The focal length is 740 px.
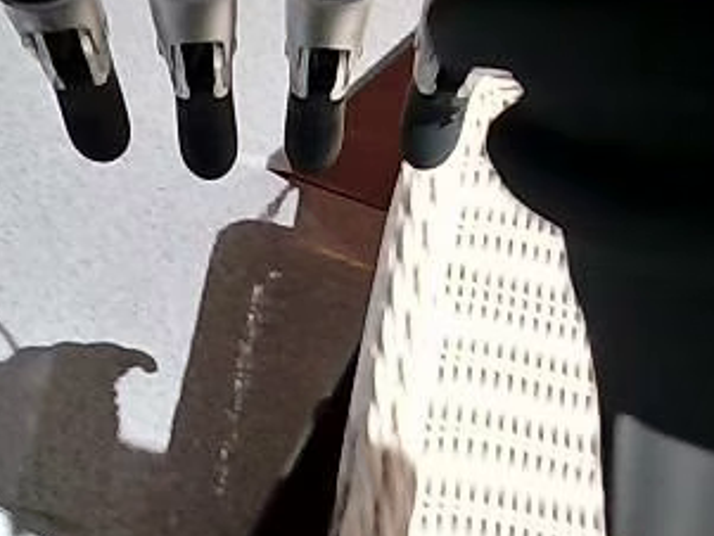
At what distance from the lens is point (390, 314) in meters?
0.218

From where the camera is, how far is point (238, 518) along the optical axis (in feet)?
1.732

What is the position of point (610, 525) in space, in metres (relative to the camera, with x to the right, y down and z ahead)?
(0.030, 0.031, 0.093)

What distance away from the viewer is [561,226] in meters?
0.074

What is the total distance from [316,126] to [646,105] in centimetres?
13.4

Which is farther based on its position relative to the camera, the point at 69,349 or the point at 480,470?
the point at 69,349

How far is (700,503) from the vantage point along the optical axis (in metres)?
0.080

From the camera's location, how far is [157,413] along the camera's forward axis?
523 millimetres

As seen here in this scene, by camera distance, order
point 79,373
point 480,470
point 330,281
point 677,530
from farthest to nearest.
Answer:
point 330,281
point 79,373
point 480,470
point 677,530

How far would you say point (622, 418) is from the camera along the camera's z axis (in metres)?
0.081

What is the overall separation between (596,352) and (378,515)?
0.130 metres

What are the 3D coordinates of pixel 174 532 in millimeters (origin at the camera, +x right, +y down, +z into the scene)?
(-129, 189, 502)

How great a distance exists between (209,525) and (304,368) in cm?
14.8

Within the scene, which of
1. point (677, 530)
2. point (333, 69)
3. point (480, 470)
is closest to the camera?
point (677, 530)

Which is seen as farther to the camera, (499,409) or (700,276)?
(499,409)

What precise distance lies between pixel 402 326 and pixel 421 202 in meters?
0.042

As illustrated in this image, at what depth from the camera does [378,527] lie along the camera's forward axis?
0.195 m

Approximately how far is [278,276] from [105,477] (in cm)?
21.7

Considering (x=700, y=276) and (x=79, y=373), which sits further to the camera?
(x=79, y=373)

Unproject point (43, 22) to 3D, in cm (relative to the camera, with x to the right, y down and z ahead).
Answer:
(-5.5, -4.3, 13.0)

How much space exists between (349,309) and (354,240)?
6.4 cm

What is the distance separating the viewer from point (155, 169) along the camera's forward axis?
23.09 inches

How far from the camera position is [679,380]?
0.073m
